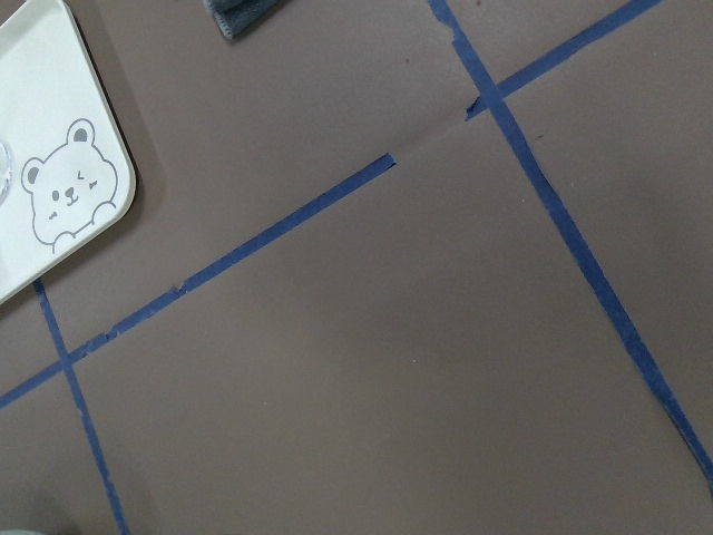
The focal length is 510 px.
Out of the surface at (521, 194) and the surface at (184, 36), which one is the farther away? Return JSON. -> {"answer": "surface at (184, 36)"}
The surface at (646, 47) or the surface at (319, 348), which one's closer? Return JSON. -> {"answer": "surface at (646, 47)"}
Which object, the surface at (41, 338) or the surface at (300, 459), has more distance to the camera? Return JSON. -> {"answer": "surface at (41, 338)"}
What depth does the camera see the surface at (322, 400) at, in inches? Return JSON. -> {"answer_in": 13.8}
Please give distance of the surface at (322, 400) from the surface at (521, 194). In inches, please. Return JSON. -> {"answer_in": 7.4}
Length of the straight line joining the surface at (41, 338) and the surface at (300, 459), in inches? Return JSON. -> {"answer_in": 10.3}
